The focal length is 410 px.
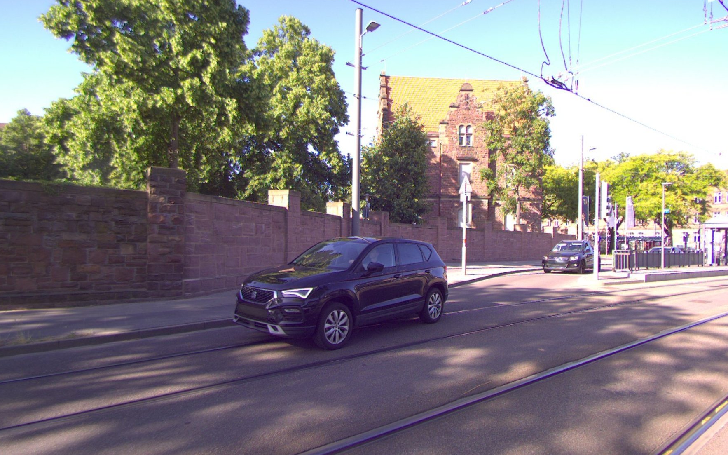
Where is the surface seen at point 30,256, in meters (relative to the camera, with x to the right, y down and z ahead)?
(-6.27, 0.54, 7.60)

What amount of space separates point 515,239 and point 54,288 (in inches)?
1113

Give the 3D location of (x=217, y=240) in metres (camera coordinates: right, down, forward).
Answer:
(-3.64, 0.31, 10.03)

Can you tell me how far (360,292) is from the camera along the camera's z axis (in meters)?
6.53

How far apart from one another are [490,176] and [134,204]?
36.1 m

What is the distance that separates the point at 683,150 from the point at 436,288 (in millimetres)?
55830

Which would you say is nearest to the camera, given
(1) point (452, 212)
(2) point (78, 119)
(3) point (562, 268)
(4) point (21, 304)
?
(4) point (21, 304)

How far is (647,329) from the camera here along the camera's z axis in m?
7.12

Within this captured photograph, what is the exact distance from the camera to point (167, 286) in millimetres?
8757

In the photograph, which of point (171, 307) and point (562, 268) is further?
point (562, 268)

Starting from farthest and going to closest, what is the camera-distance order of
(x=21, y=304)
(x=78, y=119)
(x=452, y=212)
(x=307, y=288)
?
(x=452, y=212) > (x=78, y=119) > (x=21, y=304) > (x=307, y=288)

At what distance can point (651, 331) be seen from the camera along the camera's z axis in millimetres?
7004

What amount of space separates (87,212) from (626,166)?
59559 mm

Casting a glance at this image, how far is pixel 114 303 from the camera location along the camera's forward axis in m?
7.95

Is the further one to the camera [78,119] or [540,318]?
[78,119]

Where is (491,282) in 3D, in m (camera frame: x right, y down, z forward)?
(4.44, 1.85, 14.09)

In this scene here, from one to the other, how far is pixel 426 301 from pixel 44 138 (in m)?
17.4

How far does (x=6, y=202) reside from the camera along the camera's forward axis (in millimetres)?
7430

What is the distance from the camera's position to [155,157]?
1937 cm

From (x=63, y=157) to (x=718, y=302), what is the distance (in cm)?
2333

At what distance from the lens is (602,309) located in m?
9.27

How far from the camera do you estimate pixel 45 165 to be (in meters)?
60.2
